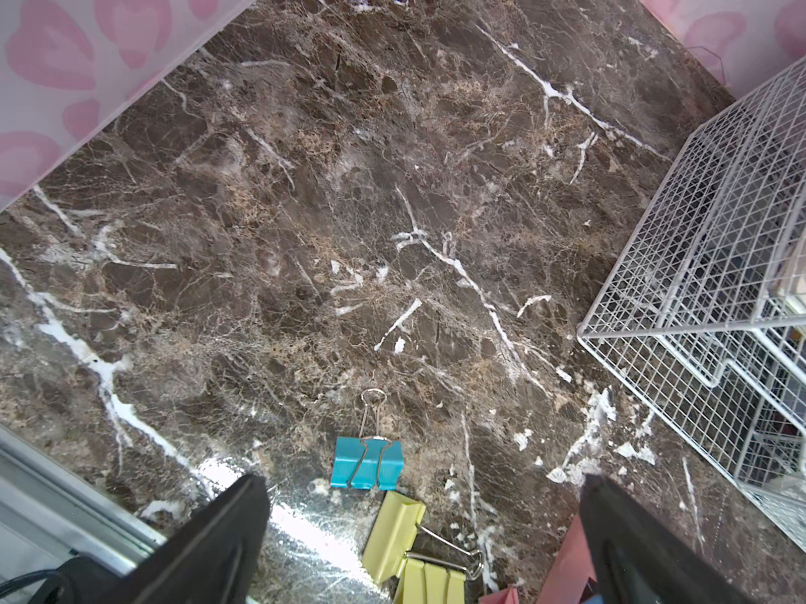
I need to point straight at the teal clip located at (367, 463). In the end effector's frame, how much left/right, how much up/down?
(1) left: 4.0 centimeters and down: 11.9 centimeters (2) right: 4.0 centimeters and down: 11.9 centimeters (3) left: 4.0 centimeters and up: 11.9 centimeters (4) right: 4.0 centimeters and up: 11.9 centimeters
(1)
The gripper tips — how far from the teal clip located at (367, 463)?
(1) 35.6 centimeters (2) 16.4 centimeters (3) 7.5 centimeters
(2)
